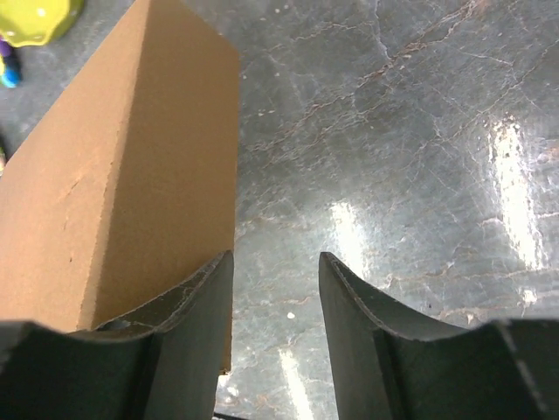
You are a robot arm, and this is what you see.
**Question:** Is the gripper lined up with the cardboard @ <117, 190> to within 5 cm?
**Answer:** no

